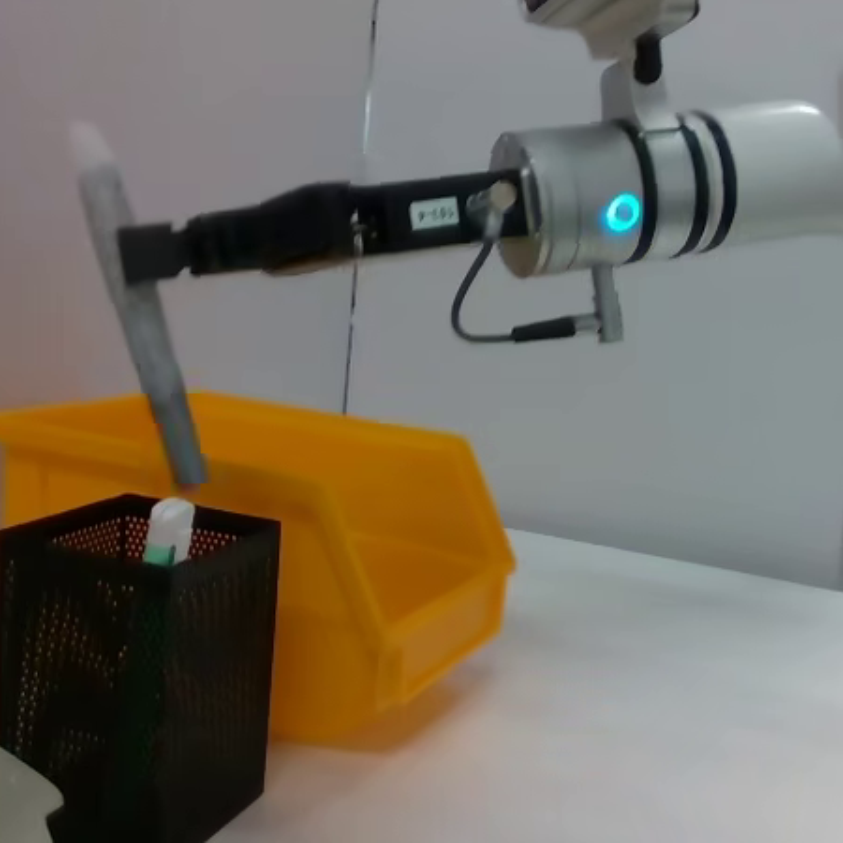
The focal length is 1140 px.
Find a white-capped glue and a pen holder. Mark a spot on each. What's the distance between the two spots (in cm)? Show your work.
White-capped glue: pixel (169, 534), depth ≈ 37.2 cm
Pen holder: pixel (132, 665), depth ≈ 38.1 cm
Offset in the image plane ≈ 4.7 cm
Depth offset = 38.1 − 37.2 = 0.9 cm
Distance = √(offset in the image plane² + depth offset²) = √(4.7² + 0.9²) = 4.8 cm
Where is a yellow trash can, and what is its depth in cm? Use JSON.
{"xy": [398, 562], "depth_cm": 59.7}
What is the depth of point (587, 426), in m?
0.899
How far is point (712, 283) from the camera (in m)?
0.864
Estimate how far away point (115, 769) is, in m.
0.389
